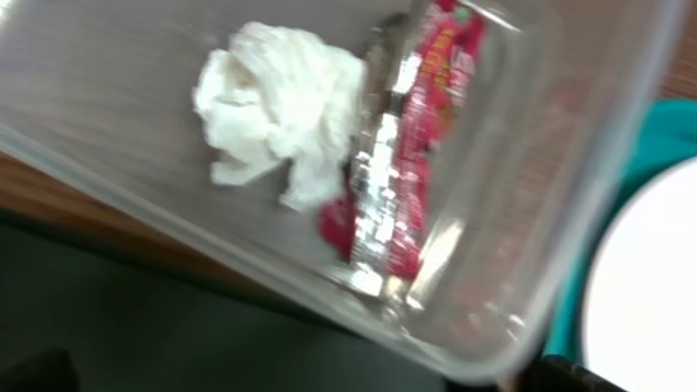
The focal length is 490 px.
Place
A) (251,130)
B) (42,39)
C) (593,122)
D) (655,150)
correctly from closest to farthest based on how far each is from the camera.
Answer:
(593,122)
(251,130)
(42,39)
(655,150)

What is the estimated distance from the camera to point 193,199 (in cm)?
23.0

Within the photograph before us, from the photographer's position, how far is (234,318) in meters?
0.224

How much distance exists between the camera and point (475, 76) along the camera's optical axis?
10.17 inches

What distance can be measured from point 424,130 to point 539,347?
0.116 metres

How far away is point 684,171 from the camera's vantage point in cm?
24.6

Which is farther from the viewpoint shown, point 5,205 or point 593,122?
point 5,205

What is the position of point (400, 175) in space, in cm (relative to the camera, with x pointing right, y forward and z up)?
(2.1, 20.7, 0.8)

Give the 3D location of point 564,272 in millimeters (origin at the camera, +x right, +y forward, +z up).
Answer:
(60, 143, -21)

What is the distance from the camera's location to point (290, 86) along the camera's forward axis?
0.690 feet

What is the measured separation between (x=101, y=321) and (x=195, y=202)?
69mm

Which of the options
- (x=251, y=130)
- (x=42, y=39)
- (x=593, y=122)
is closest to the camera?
(x=593, y=122)

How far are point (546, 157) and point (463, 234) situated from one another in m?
0.061

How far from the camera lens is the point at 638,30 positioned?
0.163 m

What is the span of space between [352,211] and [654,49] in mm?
117

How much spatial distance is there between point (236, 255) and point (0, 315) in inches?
4.50

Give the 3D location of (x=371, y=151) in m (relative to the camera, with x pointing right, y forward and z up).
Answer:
(0.009, 0.205, 0.018)

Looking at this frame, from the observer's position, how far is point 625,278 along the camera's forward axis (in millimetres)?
247

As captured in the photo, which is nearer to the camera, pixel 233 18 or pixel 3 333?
pixel 3 333

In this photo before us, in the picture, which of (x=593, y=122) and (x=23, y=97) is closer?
(x=593, y=122)

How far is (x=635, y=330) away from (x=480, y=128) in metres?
0.122

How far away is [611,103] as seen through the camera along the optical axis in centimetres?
15.5

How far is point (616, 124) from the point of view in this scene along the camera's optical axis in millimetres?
150
